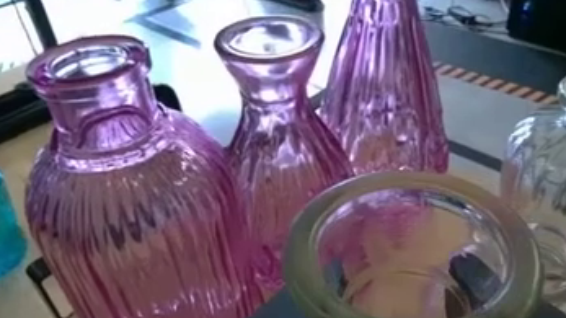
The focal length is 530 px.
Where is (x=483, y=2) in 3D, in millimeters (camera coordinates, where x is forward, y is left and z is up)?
(3087, -1195, 932)

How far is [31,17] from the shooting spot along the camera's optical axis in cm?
241.9

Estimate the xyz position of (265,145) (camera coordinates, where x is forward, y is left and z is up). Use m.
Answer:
(0.191, 0.006, 0.004)

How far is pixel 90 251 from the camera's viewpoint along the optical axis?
0.485 ft

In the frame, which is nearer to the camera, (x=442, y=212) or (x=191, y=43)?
(x=442, y=212)

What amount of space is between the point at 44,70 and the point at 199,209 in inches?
2.08

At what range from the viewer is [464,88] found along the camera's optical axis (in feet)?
7.564

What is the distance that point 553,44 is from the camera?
2.587 metres

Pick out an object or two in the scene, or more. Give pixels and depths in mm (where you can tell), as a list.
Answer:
- clear glass vase (405, 315)
- squat ribbed pink vase (132, 250): 148 mm
- tall pink ribbed vase (384, 38): 220 mm
- smaller pink bottle vase (278, 136): 190 mm

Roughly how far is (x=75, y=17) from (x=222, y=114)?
1.577 m

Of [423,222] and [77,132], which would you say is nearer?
[423,222]

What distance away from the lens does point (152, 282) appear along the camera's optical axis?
0.154 meters

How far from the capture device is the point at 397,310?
91 mm

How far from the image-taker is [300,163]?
19.3cm

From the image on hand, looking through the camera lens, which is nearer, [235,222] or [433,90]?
[235,222]

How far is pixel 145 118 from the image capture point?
0.495 ft

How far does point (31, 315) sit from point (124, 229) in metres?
0.340
